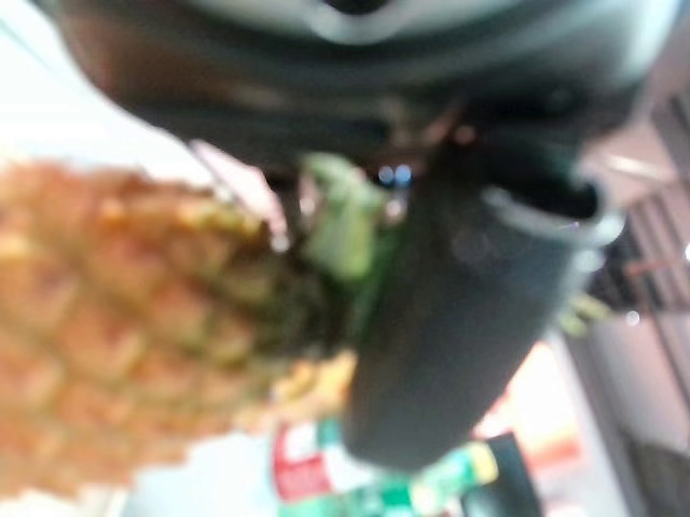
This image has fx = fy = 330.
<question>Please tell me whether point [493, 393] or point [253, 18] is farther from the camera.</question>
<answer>Point [493, 393]</answer>
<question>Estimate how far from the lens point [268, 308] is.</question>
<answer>Around 85 millimetres</answer>
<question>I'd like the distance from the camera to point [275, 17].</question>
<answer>Around 39 millimetres</answer>
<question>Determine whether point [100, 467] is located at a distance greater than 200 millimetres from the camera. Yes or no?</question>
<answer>No</answer>
